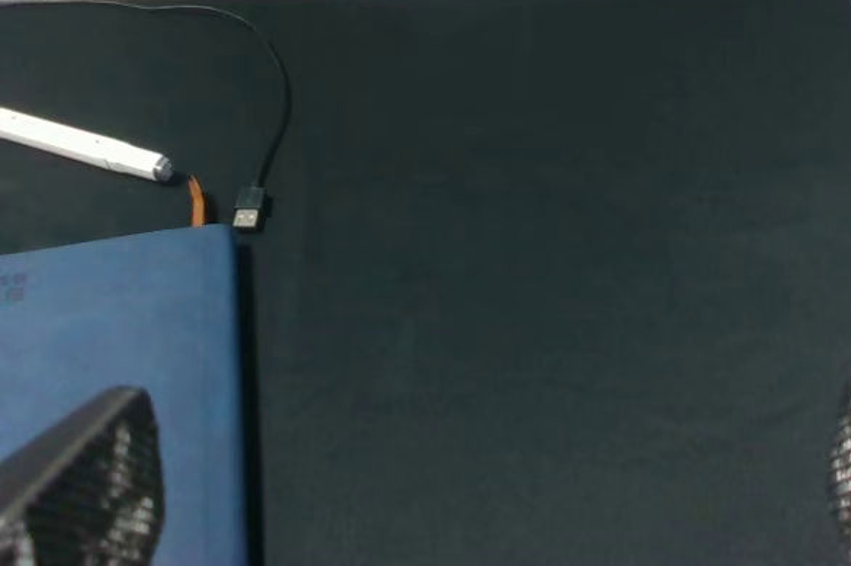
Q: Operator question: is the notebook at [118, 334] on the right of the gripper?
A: no
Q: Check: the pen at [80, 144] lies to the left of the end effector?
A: yes
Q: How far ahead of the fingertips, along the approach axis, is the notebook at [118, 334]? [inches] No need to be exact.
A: 10
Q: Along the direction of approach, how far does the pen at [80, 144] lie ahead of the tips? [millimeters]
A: 380
